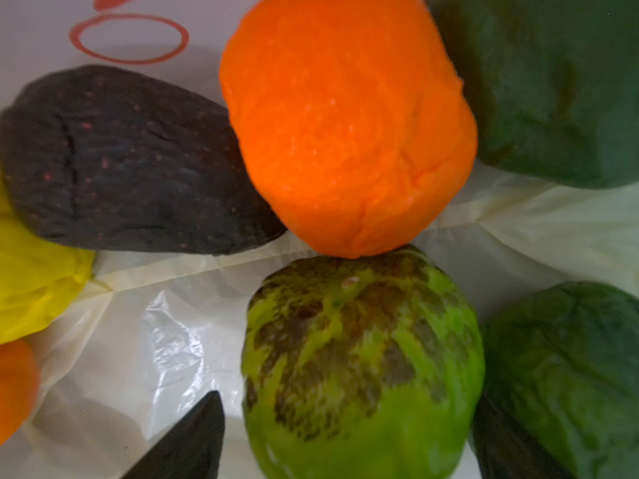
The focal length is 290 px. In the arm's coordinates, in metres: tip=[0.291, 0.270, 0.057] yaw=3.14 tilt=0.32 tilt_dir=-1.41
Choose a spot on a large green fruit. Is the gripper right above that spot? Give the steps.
Large green fruit: at (364, 356)
Where the gripper would land: (352, 340)
Offset right in the image ≈ 0.006 m
Offset up in the image ≈ 0.029 m (as if seen from straight overhead; perspective puts the point's pixel below the landing spot)
Image right, in the arm's axes = (cos(yaw), sin(yaw)) = (cos(3.14), sin(3.14)) = (-1.000, 0.002)
Image up, in the arm's axes = (-sin(yaw), cos(yaw)) = (-0.002, -1.000)
Move = offset right * image right + offset up * image up = 0.006 * (-1.000, 0.002) + 0.029 * (-0.002, -1.000) = (-0.006, -0.029) m
Target = tip + move = (0.291, 0.270) + (-0.006, -0.029) = (0.285, 0.241) m
Length of the move = sqrt((-0.006)^2 + (-0.029)^2) = 0.030 m
Lined up (within 0.02 m)? 0.030 >= 0.02, so no
